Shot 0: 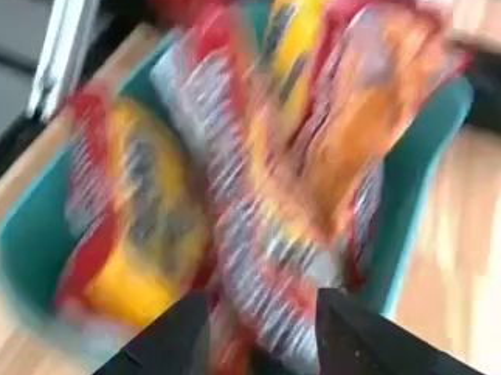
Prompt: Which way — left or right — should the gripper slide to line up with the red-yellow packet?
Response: Left

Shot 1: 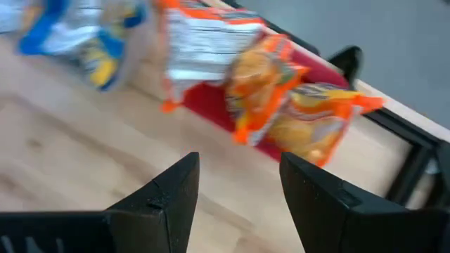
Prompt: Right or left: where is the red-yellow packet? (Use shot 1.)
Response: Right

